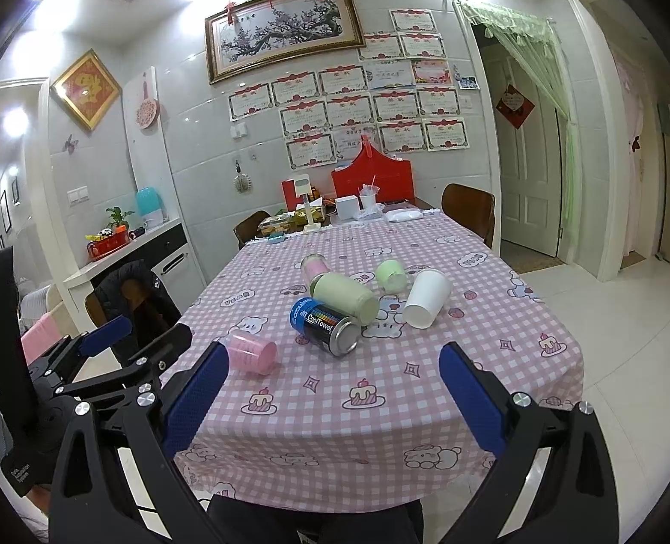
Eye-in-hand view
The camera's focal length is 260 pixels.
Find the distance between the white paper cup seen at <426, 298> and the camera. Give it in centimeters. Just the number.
40.0
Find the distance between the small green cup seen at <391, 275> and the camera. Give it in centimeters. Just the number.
50.9
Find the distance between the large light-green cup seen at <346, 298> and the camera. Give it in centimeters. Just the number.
43.4
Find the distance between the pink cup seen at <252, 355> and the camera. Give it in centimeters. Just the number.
36.1
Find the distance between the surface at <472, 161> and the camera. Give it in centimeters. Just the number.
138.8
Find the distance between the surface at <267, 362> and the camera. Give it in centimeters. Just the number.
37.2
